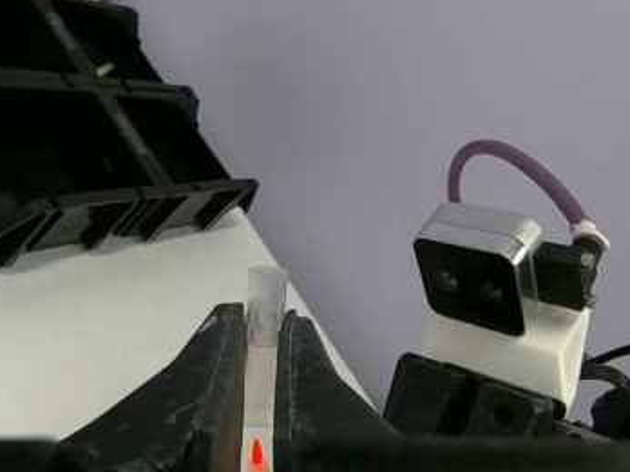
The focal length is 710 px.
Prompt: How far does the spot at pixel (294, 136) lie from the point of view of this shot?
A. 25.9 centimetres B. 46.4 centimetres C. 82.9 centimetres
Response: C. 82.9 centimetres

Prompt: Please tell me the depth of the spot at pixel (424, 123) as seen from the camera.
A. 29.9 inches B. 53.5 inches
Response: A. 29.9 inches

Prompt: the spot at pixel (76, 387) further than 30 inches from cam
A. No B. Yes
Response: A. No

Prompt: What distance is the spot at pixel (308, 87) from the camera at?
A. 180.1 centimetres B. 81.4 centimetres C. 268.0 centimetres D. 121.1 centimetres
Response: B. 81.4 centimetres

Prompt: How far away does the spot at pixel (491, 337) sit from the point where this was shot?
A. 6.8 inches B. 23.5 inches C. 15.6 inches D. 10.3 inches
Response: D. 10.3 inches

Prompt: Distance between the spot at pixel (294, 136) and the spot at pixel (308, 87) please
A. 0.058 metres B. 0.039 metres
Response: A. 0.058 metres

